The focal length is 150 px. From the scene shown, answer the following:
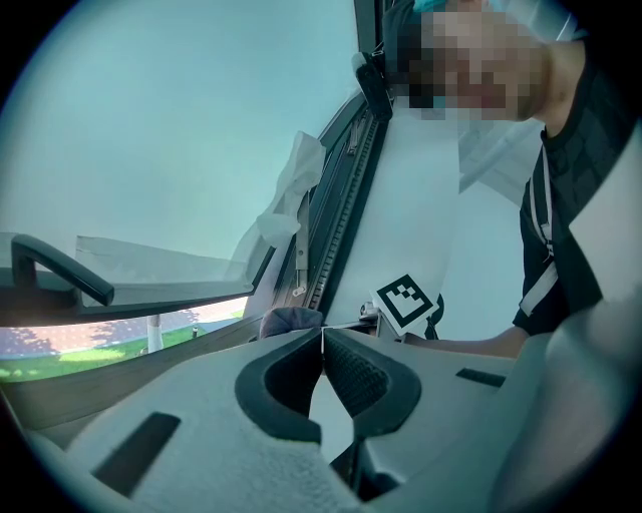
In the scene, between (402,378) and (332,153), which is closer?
(402,378)

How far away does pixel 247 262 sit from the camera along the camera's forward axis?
0.353m

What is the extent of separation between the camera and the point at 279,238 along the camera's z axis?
12.29 inches

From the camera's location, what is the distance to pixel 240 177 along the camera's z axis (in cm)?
23.1

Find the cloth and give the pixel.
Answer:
(289, 321)

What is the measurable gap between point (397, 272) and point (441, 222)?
17.3 cm

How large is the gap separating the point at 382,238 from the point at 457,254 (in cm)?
19.7

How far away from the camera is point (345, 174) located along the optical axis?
0.357 m

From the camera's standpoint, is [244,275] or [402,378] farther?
[244,275]

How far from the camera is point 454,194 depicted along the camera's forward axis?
0.312 meters

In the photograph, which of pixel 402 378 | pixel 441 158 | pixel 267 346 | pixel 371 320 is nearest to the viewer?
pixel 402 378

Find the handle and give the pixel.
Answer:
[70, 269]

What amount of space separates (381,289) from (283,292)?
0.280m

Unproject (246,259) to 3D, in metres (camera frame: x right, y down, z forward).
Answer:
(-0.182, 0.014, 0.349)

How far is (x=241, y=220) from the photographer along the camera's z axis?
284 millimetres

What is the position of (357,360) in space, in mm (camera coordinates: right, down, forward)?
(19, 55, 67)

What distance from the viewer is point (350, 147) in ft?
1.185

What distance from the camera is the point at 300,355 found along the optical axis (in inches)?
3.05

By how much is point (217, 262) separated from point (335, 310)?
30.4cm
